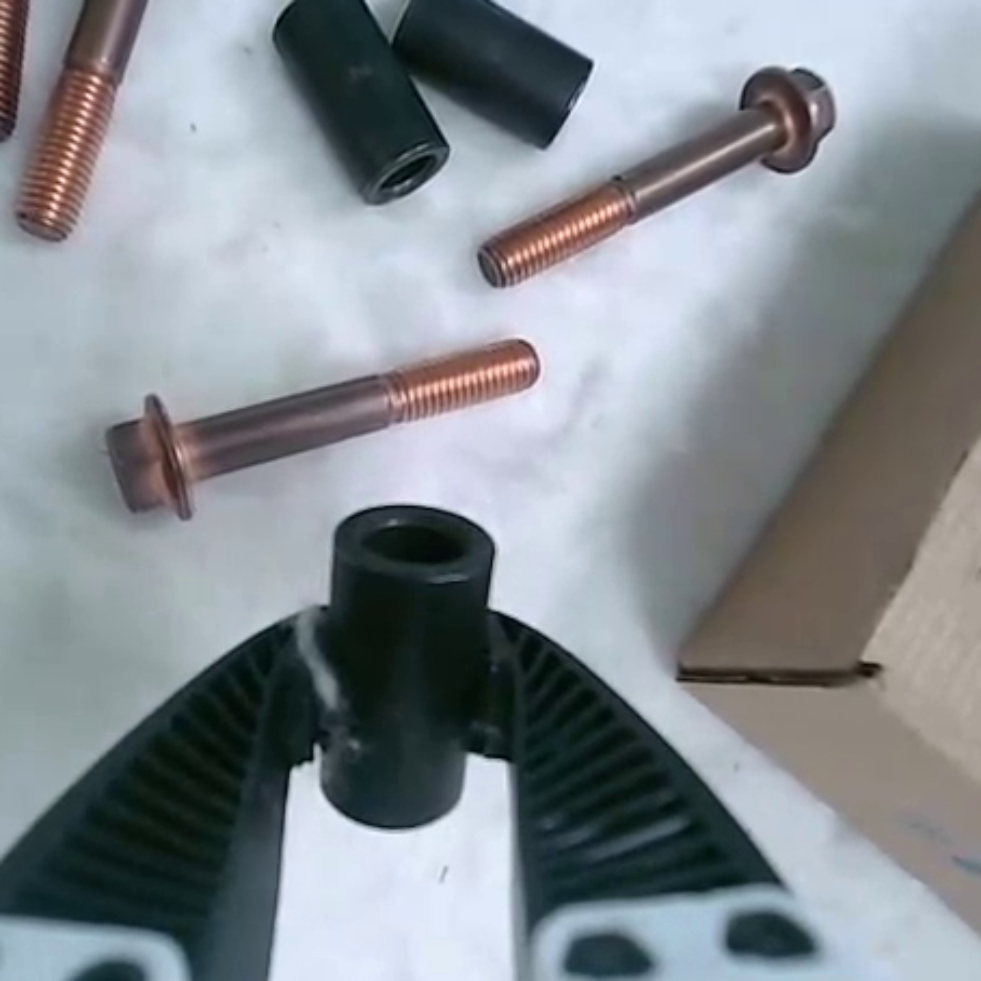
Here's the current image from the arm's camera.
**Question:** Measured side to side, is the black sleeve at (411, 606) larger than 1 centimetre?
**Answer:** yep

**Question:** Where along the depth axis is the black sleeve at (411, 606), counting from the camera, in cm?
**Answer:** roughly 10.9 centimetres

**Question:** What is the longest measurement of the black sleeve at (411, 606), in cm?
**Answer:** roughly 4.1 centimetres

